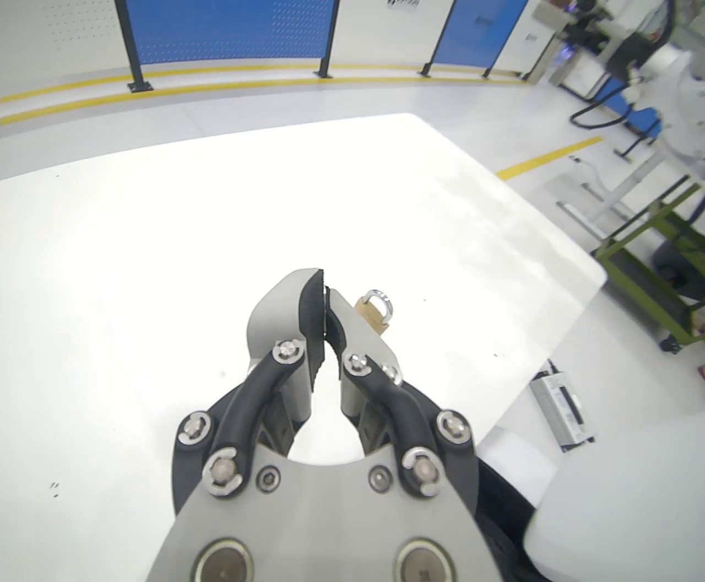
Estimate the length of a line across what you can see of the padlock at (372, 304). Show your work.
Physical size: about 3.9 cm
Opposite edges: (363, 295), (389, 322)
Size in the image = sqrt((389 - 363)^2 + (322 - 295)^2) = 37 px
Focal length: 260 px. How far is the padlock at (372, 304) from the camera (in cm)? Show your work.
Distance from the camera = focal length * physical size / size in the image = 260 * 3.9 / 37 = 27.4 cm
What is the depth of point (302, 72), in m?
2.073
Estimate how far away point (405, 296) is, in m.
0.349
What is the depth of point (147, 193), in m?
0.349
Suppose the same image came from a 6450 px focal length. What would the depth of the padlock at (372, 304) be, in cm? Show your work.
Distance from the camera = focal length * physical size / size in the image = 6450 * 3.9 / 37 = 679.9 cm
